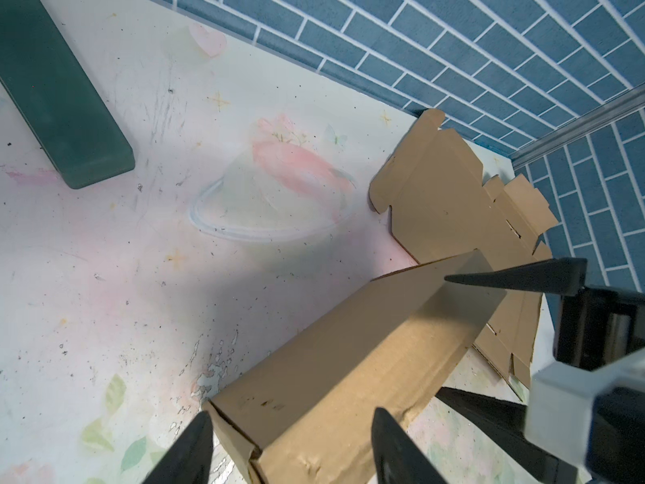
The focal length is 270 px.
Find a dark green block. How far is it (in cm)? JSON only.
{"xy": [11, 27], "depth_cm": 26.2}
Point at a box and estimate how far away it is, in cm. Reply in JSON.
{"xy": [382, 350], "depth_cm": 19.3}
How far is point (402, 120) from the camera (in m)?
0.56
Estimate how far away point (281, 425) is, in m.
0.16
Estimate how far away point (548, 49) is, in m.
0.49
